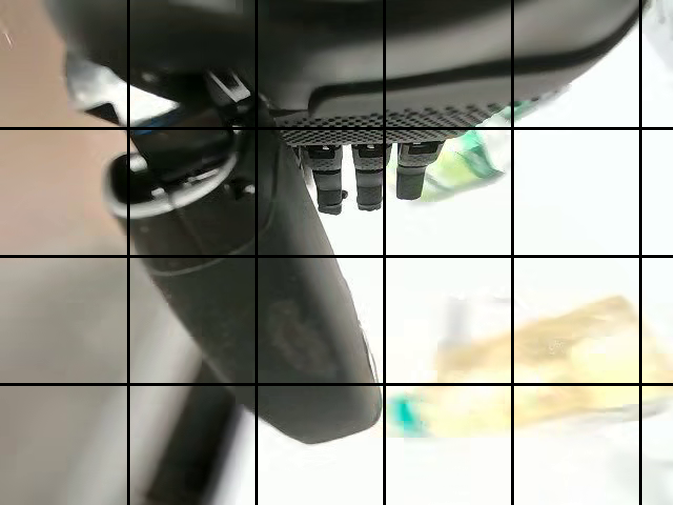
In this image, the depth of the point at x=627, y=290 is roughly 23.8cm.
